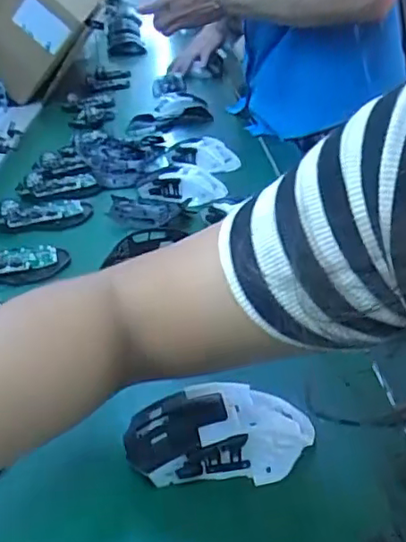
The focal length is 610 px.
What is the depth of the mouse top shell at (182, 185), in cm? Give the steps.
Endpoints: (145, 182), (225, 197)
Physical size ≈ 10.0 cm
Size in pixels = sqrt((225 - 145)^2 + (197 - 182)^2) = 81 px
Distance = focal length * physical size / size in pixels = 610 * 10.0 / 81 = 75.3 cm
